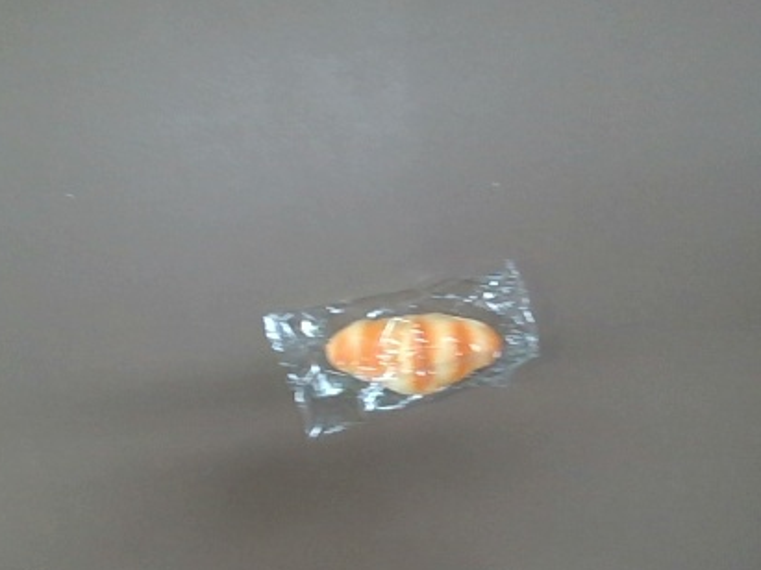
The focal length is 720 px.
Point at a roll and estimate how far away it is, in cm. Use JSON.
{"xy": [411, 348], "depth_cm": 55.0}
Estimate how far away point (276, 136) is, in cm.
54.6
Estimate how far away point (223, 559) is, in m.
0.587
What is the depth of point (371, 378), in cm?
56.2
